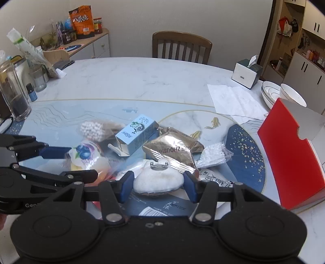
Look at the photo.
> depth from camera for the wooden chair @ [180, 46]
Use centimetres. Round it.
103 cm.
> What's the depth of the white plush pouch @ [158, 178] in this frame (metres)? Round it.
0.13 m.
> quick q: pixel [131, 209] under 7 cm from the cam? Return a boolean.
False
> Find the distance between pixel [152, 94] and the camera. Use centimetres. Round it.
38 cm.
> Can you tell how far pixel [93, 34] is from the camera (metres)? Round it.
0.80 m.
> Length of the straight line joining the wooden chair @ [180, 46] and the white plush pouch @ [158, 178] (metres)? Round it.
1.19 m.
